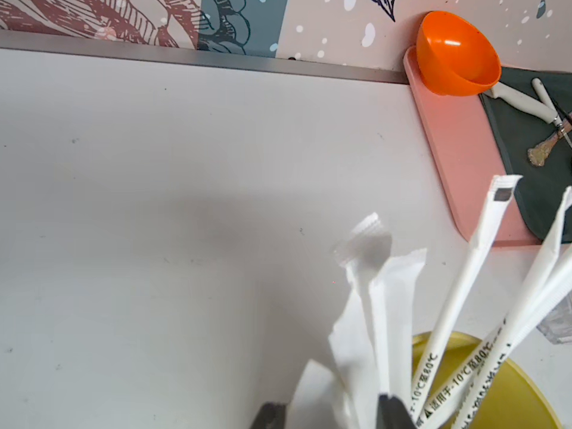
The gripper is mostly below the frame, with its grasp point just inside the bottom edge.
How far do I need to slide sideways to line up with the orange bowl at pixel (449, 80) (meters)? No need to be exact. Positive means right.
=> 0.13
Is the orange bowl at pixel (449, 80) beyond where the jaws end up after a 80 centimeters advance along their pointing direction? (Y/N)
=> N
